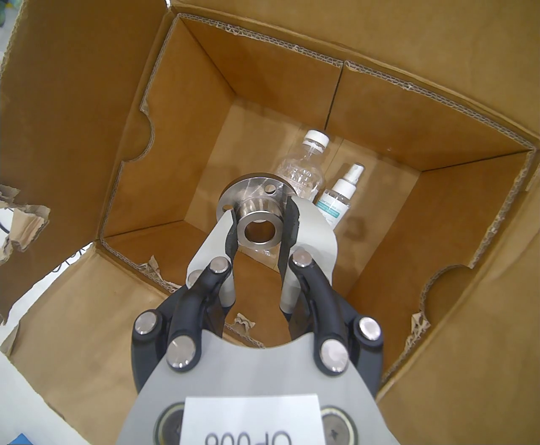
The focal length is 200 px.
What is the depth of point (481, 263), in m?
0.12
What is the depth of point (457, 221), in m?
0.16
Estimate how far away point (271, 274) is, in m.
0.30
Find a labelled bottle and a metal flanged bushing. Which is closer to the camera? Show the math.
Labelled bottle: at (298, 167), depth ≈ 25.1 cm
Metal flanged bushing: at (257, 197), depth ≈ 13.0 cm
Depths: 13.0 < 25.1
Closer to the camera: metal flanged bushing
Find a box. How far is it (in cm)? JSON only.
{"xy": [133, 110], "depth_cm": 16.9}
